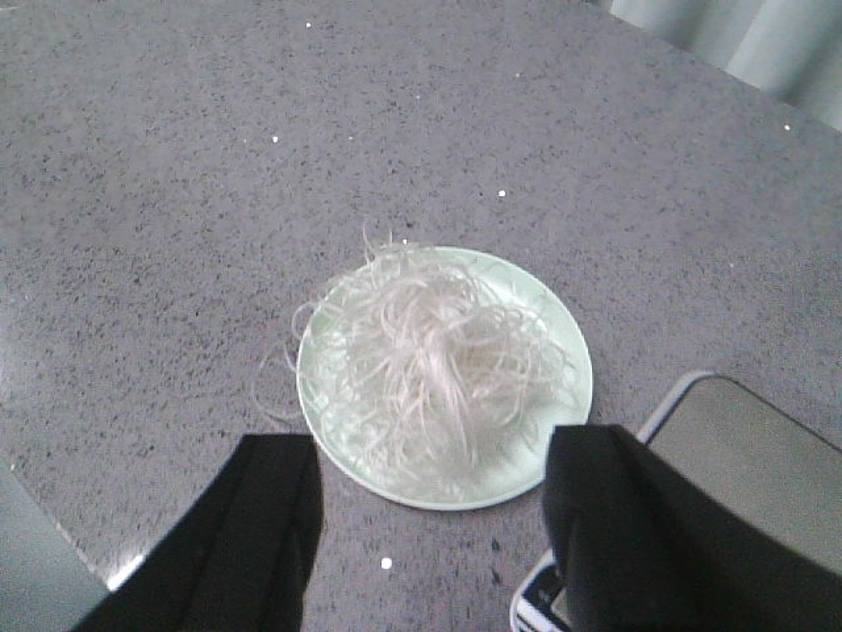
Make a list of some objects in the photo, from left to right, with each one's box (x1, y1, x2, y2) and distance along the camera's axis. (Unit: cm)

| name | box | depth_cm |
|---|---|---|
| pale green plate | [297, 248, 592, 511] | 37.3 |
| white string pile | [309, 244, 575, 499] | 33.4 |

